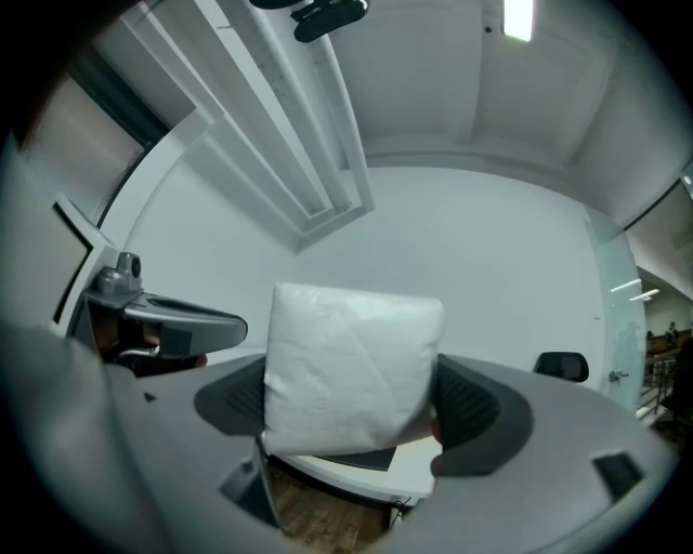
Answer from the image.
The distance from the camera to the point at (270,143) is 77.5 cm.
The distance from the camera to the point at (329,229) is 121.7 cm.
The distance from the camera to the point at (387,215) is 111.5 cm.
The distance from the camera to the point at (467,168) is 126.7 cm.
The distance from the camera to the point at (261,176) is 84.5 cm.
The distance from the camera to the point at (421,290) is 87.6 cm.
